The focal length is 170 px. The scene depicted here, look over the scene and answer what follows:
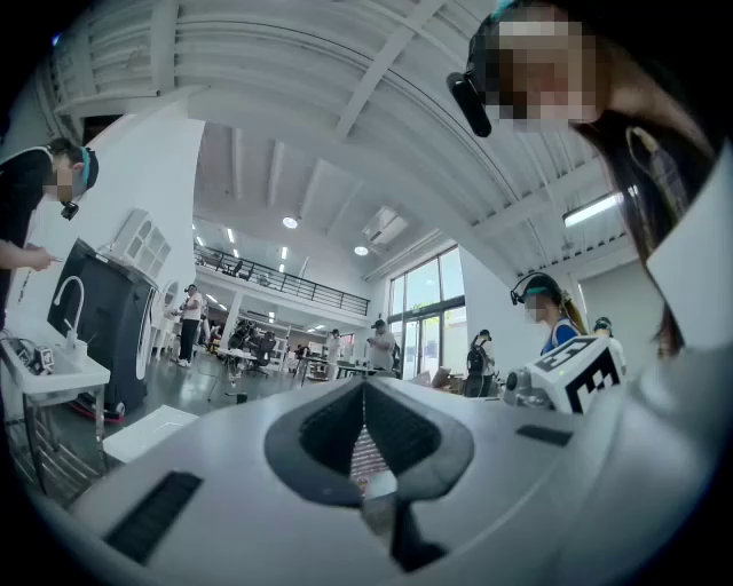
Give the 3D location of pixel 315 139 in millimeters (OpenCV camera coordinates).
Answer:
(-376, -1205, 1065)

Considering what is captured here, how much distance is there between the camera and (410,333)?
5.399 metres

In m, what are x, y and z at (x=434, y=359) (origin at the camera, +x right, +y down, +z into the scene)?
(1.917, 1.841, 4.276)

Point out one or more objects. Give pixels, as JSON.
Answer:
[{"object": "scrubber", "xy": [364, 456]}]

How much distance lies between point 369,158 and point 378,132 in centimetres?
24.7

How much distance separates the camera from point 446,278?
4.760m

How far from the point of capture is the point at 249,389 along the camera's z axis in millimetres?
2399

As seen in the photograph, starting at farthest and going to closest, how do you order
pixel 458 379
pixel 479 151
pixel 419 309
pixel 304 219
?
pixel 304 219
pixel 419 309
pixel 458 379
pixel 479 151

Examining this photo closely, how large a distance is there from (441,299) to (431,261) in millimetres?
1478

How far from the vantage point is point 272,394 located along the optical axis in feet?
8.336

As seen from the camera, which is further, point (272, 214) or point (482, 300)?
point (272, 214)

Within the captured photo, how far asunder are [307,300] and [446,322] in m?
4.750

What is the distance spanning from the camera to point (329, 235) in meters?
6.920

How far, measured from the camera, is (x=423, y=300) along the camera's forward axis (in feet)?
17.439

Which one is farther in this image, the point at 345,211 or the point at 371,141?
the point at 345,211

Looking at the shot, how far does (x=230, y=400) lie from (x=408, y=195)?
322.9cm

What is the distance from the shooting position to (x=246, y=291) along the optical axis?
5209 mm

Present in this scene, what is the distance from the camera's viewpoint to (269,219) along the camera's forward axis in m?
5.921
